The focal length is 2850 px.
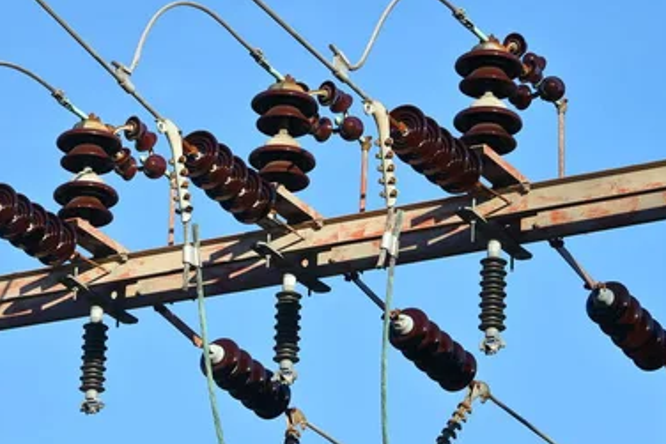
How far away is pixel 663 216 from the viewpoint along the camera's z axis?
15441 mm

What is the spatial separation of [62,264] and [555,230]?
3.29 metres

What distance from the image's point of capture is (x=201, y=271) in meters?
16.7

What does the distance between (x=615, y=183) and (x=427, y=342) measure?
7.25ft

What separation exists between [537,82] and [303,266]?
6.18 ft

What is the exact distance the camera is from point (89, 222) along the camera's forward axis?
17.7m

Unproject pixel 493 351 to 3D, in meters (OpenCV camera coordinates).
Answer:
(0.90, 0.73, 16.05)

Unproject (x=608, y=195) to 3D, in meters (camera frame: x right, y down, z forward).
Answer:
(1.51, -0.15, 15.58)

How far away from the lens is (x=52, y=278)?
57.6 ft

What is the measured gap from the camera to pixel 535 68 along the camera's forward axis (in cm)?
1739

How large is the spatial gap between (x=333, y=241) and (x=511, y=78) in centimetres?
153

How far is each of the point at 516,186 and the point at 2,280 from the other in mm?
3588

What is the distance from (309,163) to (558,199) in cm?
203

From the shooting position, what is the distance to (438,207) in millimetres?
16345

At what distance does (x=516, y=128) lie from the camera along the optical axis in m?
16.8

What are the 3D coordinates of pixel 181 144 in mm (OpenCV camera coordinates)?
(-885, -455, 16669)

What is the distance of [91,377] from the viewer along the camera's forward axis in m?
17.6

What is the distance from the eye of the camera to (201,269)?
16735 millimetres
